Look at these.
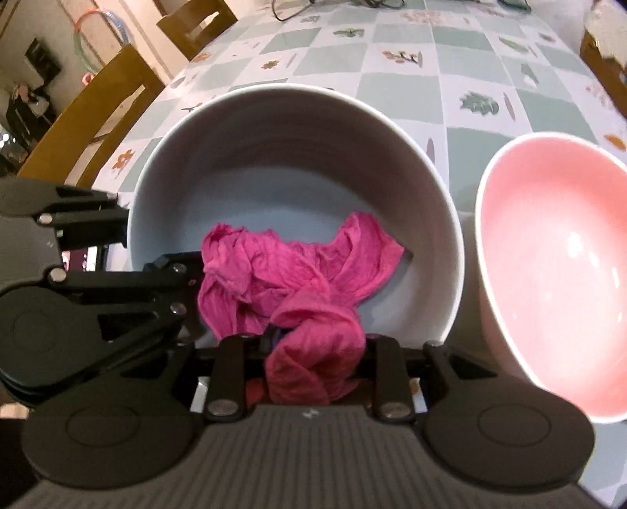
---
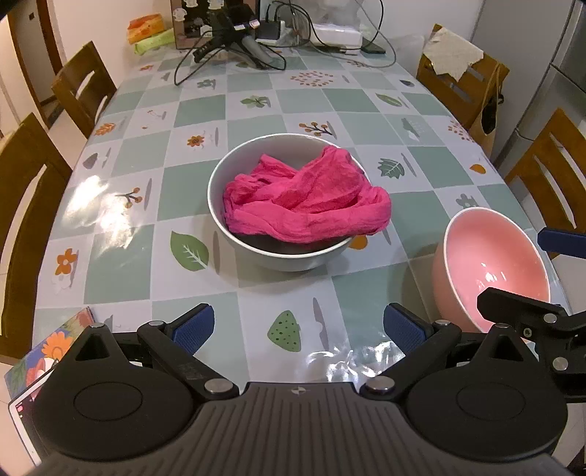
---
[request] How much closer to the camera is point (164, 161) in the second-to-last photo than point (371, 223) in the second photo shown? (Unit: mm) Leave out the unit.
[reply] 78
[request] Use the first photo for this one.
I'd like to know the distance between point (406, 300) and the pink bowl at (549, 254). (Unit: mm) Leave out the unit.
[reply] 119
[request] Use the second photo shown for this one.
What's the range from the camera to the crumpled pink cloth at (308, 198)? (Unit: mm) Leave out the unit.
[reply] 248
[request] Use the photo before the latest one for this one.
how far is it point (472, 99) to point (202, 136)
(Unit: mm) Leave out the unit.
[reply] 286
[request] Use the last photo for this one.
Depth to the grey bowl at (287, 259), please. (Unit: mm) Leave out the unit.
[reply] 219
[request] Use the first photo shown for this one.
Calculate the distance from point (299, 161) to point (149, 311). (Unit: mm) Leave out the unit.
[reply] 102
